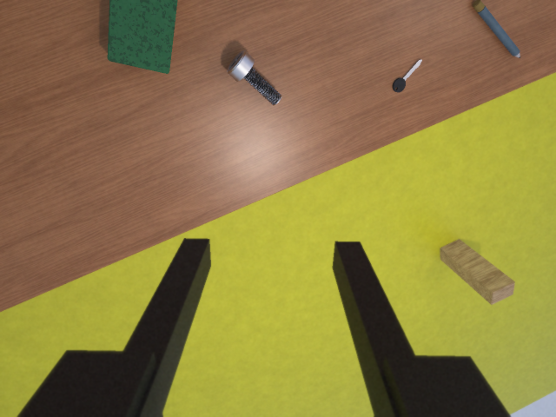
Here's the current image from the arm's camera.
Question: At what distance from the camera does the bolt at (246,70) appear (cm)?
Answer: Estimated at 36.6 cm.

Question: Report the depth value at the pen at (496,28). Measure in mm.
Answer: I'd say 452 mm.

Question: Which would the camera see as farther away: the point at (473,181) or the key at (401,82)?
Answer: The point at (473,181) is the farther one.

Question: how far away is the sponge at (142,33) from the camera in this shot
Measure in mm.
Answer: Around 327 mm.

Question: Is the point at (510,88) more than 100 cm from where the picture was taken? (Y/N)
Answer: N

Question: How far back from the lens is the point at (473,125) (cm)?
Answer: 162.5 cm from the camera.

